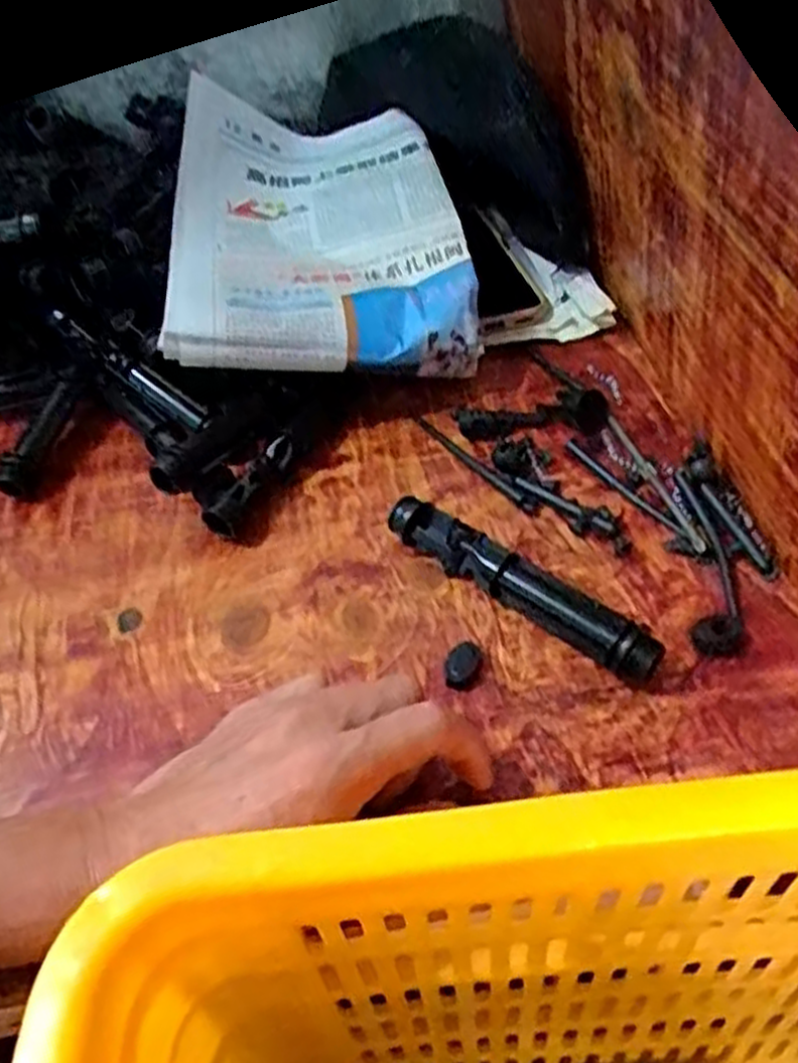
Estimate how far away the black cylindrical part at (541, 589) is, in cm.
37.6
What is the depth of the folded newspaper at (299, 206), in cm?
51.4
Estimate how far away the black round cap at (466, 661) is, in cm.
36.5
